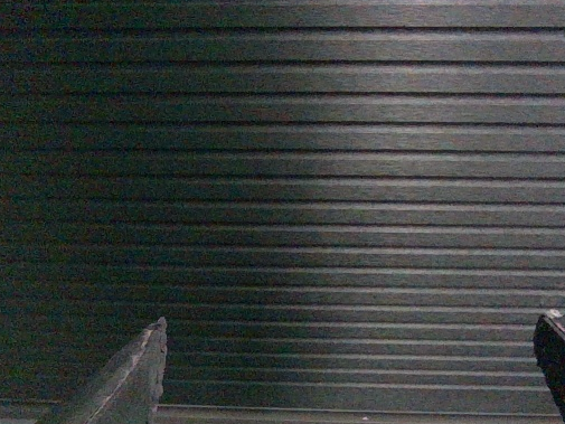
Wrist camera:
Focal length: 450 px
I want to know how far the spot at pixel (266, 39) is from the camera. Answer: 0.333 metres
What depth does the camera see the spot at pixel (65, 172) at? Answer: 0.402 metres
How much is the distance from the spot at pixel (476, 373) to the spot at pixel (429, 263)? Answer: 0.135 metres
